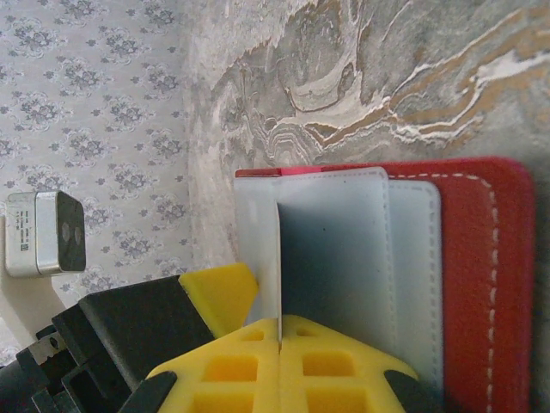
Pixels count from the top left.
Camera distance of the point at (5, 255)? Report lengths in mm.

161 millimetres

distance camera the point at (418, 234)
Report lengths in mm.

64 millimetres

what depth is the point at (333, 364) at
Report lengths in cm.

7.2 centimetres

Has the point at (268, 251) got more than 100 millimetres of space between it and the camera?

Yes

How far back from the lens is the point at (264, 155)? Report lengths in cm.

16.4 centimetres

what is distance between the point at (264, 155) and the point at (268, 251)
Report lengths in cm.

5.1 centimetres

